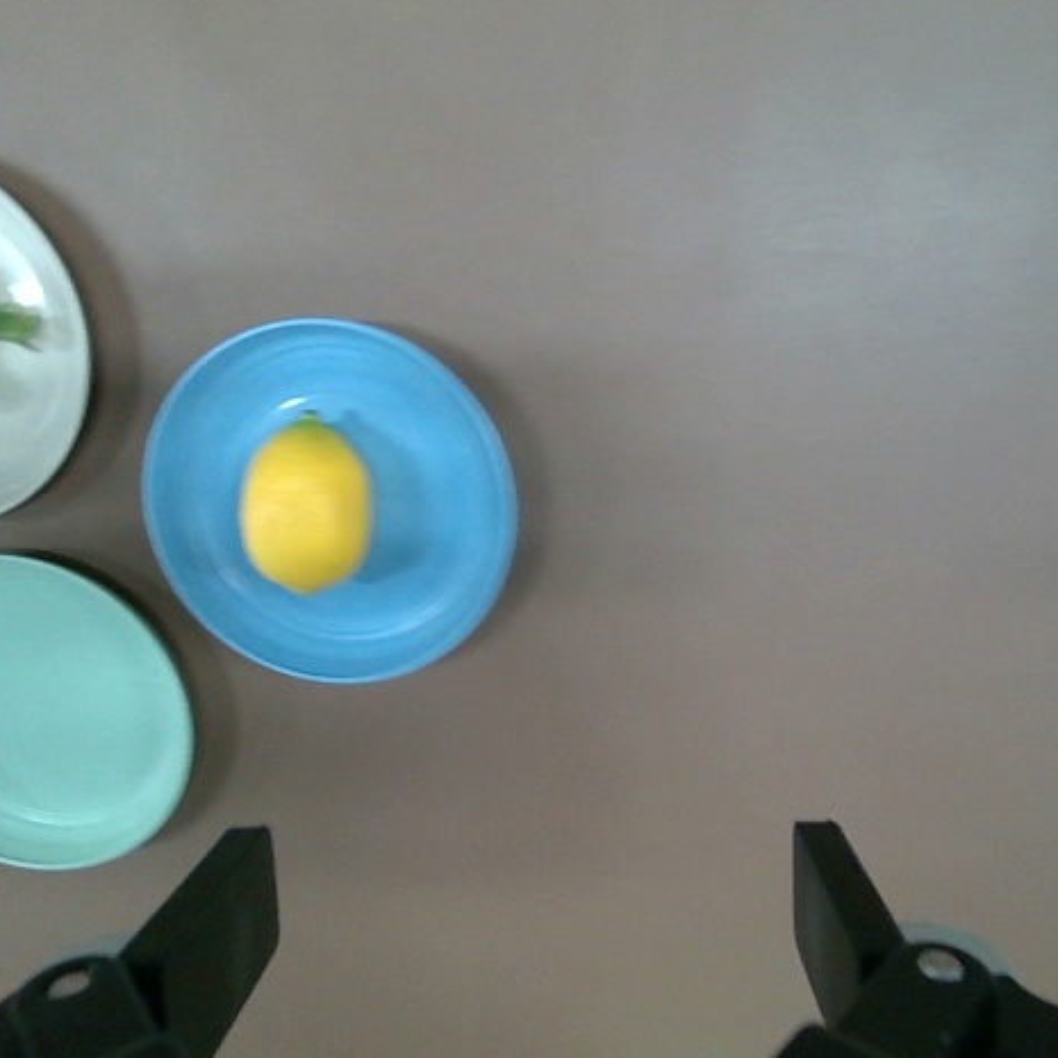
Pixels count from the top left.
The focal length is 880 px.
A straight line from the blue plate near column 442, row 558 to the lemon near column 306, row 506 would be 8.5 centimeters long.
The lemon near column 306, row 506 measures 6.9 centimeters across.
